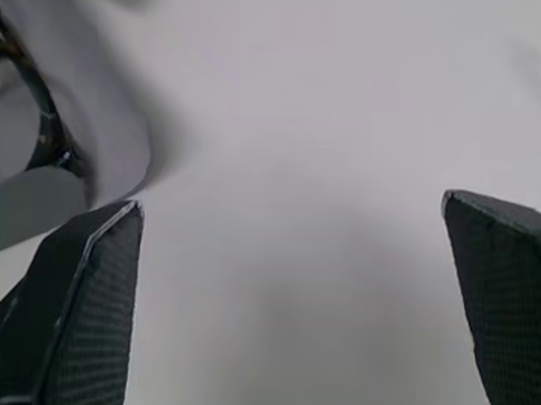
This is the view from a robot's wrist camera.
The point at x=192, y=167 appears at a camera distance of 22 centimeters.
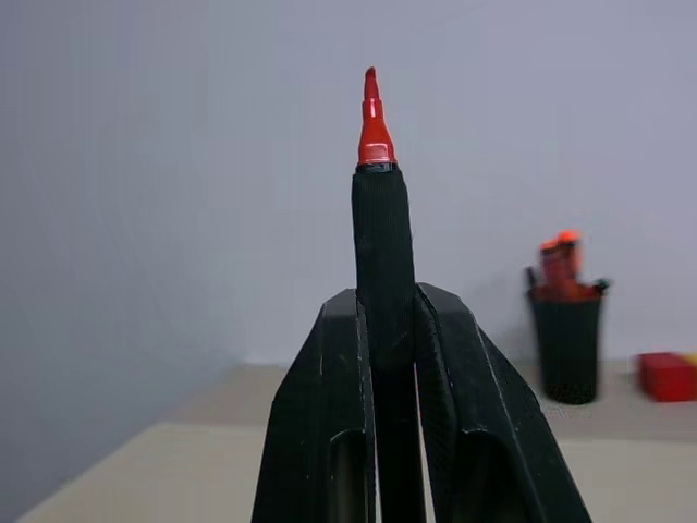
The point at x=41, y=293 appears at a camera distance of 80 centimeters.
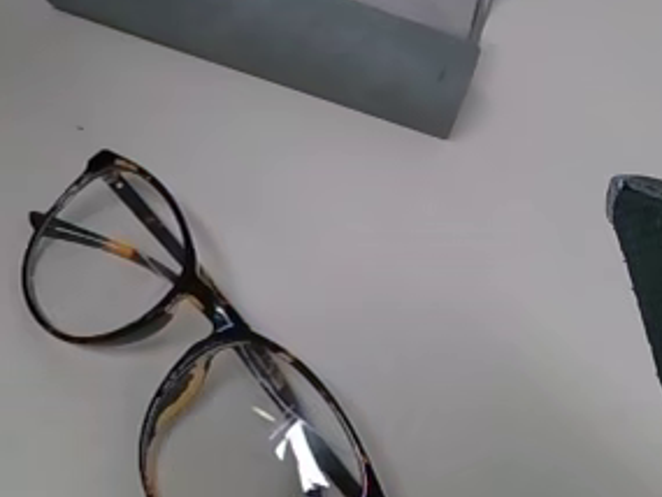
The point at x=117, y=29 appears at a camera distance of 32 centimeters.
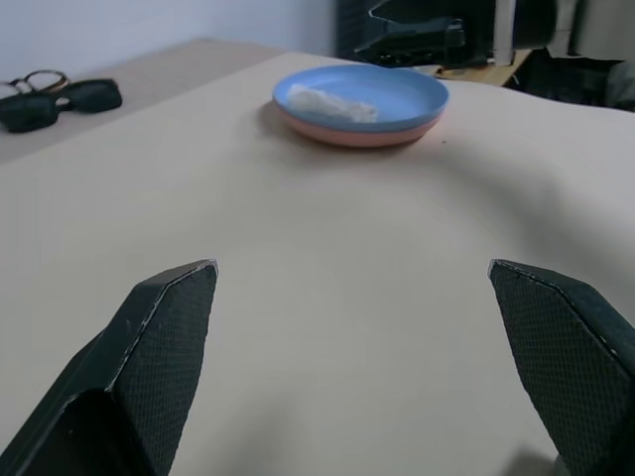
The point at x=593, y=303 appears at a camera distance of 7 centimeters.
